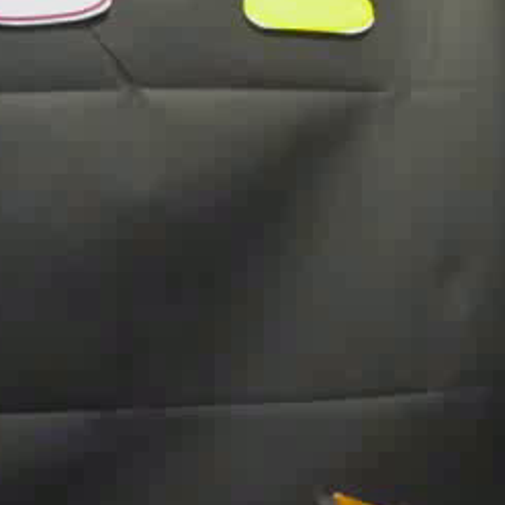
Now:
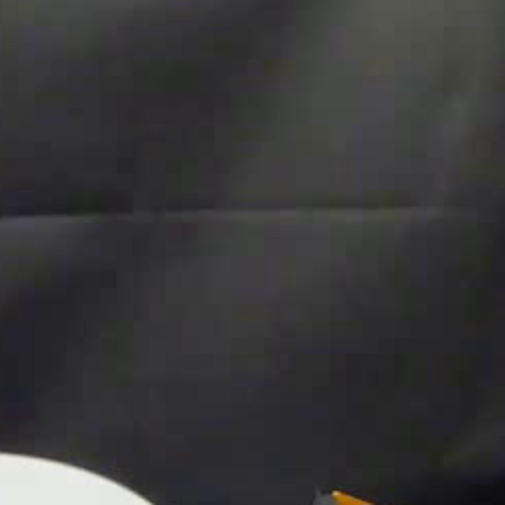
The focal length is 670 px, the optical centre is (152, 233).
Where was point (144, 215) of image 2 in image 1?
[144, 410]
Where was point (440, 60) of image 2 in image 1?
[441, 235]
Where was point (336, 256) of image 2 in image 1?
[338, 441]
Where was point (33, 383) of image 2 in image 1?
out of view
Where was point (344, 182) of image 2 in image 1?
[346, 368]
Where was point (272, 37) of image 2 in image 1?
[271, 225]
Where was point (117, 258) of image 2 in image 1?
[117, 452]
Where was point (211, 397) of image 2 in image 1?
out of view
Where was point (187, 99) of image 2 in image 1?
[185, 292]
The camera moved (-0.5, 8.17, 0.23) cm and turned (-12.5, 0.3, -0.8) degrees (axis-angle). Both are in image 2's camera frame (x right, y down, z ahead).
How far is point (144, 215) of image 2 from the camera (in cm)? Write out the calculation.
In image 1: (144, 410)
Lens distortion: too large to triangulate
Estimated depth: about 70.5 cm
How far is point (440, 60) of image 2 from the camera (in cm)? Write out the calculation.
In image 1: (441, 235)
Lens distortion: too large to triangulate
Estimated depth: about 70.9 cm
